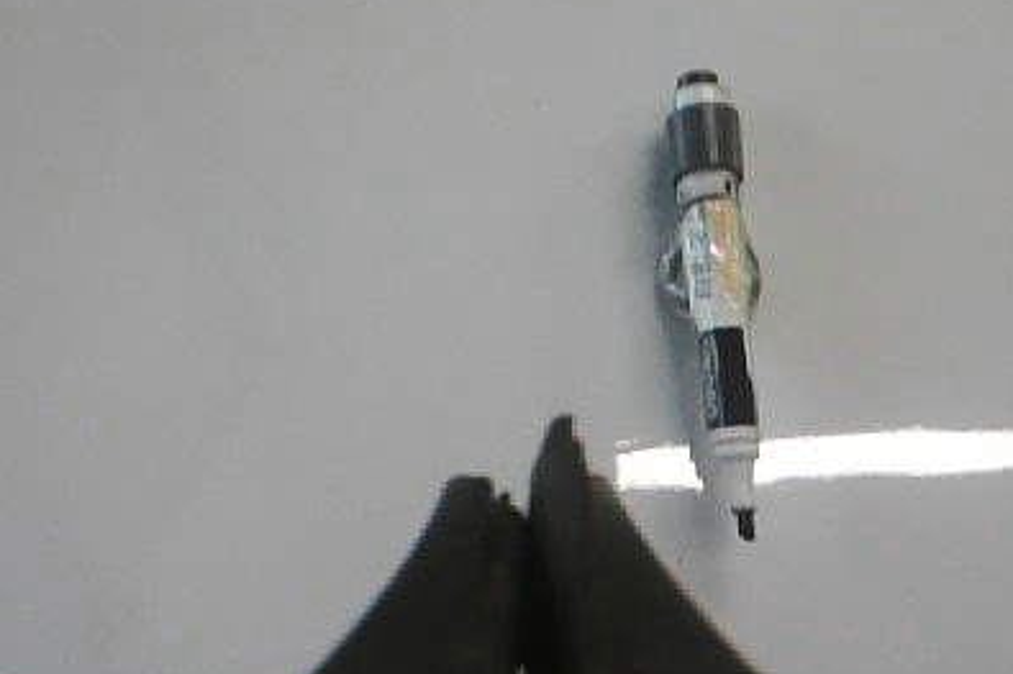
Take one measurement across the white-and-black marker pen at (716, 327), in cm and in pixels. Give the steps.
Actual size ~ 13.6 cm
Edge pixels: (683, 76), (744, 536)
Size in the image = sqrt((744 - 683)**2 + (536 - 76)**2) = 464 px
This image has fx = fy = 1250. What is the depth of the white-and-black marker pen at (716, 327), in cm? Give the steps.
Depth = focal length * actual size / size in the image = 1250 * 13.6 / 464 = 36.6 cm
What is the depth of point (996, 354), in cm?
37.9
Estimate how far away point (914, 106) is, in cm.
39.9
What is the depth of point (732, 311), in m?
0.36
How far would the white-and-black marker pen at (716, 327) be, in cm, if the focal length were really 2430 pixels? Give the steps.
Depth = focal length * actual size / size in the image = 2430 * 13.6 / 464 = 71.2 cm
